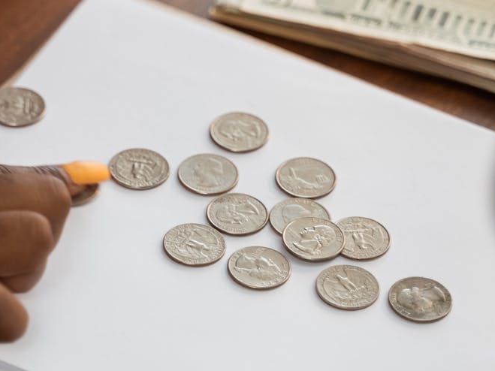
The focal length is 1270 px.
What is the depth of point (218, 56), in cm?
61.0
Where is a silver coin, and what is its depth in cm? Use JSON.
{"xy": [420, 299], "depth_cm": 49.1}
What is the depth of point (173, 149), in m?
0.558
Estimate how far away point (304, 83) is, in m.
0.594
